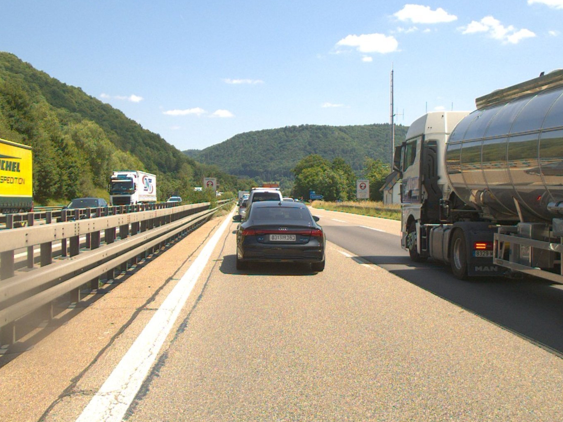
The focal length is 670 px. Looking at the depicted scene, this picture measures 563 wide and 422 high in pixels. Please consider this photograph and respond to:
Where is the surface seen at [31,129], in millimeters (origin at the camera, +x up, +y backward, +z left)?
(8569, -72517, 27675)

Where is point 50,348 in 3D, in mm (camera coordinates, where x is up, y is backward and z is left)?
(-1309, -6602, 2310)

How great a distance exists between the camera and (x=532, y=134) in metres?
10.3

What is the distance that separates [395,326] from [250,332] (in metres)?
1.80

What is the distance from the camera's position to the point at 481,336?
24.8ft

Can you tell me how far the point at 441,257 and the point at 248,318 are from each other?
23.5 ft

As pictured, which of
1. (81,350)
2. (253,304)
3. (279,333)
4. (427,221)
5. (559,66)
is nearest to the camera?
(81,350)

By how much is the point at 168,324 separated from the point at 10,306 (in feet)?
8.22

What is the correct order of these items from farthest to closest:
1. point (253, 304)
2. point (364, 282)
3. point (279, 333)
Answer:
point (364, 282), point (253, 304), point (279, 333)

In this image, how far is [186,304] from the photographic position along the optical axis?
944 cm

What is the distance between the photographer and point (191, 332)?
24.7ft

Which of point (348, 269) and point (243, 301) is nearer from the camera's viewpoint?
point (243, 301)

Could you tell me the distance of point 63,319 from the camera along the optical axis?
803 centimetres

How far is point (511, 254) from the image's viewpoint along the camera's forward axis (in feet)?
37.1

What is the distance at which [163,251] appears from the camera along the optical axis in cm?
1838

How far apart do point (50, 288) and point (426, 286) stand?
7181 millimetres

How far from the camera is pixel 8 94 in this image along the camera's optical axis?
2855 inches

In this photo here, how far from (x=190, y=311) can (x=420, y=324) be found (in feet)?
9.68

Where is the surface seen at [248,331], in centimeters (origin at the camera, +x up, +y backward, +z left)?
(-130, -756, 37)

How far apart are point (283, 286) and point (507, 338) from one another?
4.67m

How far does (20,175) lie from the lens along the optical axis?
3204 centimetres

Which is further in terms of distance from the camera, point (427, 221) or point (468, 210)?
point (427, 221)

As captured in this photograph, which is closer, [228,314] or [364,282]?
[228,314]
